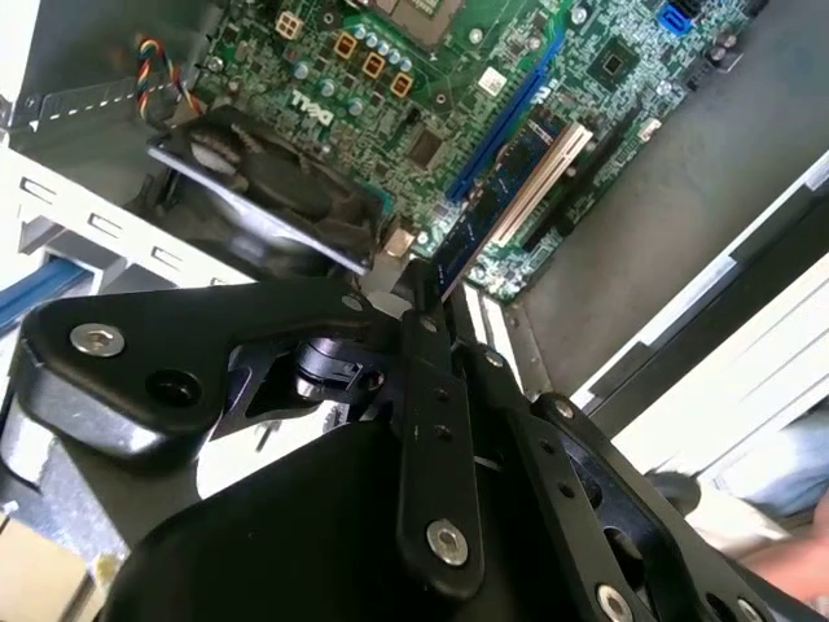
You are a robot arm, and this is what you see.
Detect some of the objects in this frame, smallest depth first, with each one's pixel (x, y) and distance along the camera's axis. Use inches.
- black cooling fan: [284, 207], 8.3 in
- multicolored wire cable: [148, 47], 9.1 in
- green motherboard: [398, 96], 11.8 in

